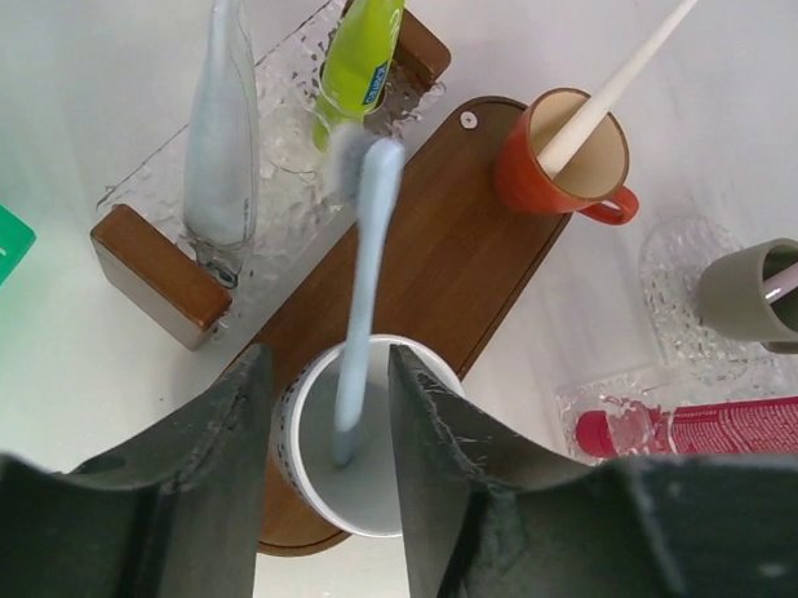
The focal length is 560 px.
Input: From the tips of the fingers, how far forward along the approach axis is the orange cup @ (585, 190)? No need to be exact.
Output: 0.15 m
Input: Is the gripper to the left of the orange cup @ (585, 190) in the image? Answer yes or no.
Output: yes
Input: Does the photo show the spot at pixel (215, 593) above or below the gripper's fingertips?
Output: below
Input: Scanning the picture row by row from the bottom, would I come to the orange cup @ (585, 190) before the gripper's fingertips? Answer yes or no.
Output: no
